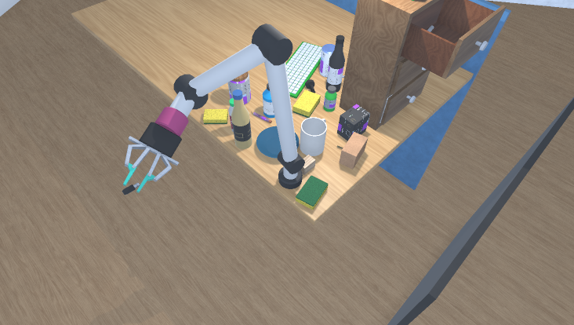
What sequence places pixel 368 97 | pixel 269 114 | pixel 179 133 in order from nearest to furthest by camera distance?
pixel 179 133
pixel 368 97
pixel 269 114

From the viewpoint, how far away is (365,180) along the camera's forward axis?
2.274m

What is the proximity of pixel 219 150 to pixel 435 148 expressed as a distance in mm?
1362

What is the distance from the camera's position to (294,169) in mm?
1077

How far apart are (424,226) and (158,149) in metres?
1.736

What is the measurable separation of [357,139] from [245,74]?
474 mm

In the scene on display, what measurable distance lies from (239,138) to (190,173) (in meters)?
1.183

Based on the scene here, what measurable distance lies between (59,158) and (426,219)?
7.782ft

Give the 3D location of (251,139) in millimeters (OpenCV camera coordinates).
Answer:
(-125, -81, 1248)

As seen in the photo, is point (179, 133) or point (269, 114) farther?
point (269, 114)

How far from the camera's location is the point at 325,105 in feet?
4.463

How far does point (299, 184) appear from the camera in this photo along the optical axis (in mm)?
1149

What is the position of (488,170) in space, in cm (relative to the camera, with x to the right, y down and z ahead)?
(133.4, 5.4, 233.8)

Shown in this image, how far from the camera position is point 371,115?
129.0cm

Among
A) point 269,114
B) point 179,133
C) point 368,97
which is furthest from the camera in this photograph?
point 269,114

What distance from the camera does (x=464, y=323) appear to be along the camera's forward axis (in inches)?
68.54

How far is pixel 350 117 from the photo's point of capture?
1.230m

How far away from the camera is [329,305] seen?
5.868ft

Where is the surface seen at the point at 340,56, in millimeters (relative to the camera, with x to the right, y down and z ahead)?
(200, -395, 1324)

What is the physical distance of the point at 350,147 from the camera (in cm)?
117.5

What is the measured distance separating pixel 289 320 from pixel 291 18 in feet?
4.931
